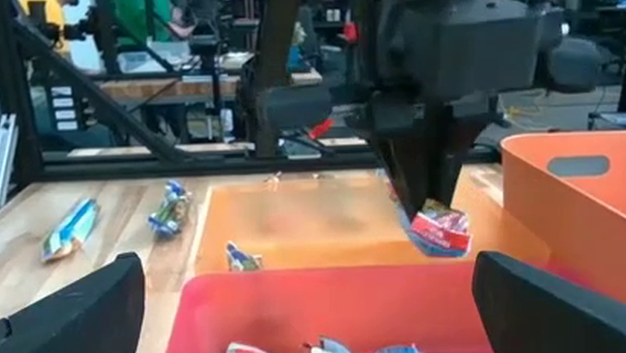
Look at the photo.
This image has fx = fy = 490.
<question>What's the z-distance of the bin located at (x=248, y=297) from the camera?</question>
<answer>About 0.323 m.</answer>
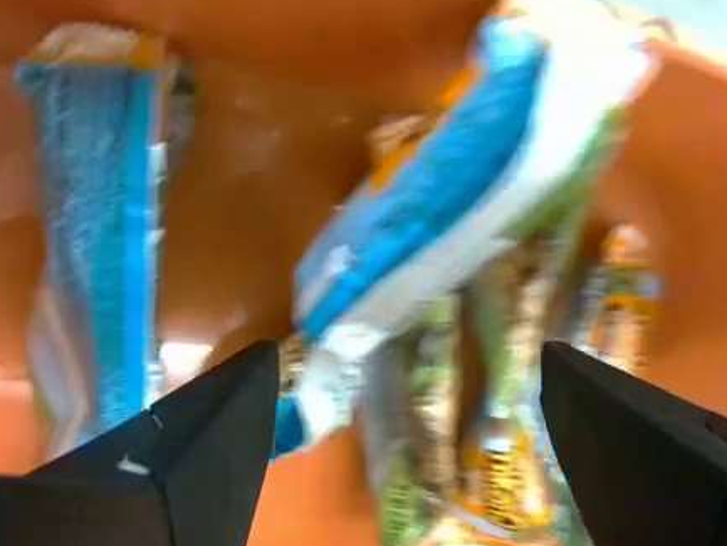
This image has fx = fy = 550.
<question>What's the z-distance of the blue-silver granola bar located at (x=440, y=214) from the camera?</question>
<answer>About 0.095 m.</answer>
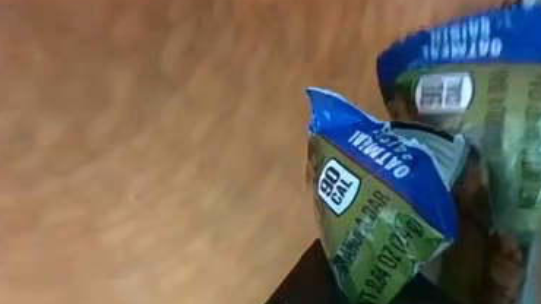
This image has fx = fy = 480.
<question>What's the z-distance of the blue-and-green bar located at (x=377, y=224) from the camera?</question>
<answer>About 0.077 m.</answer>
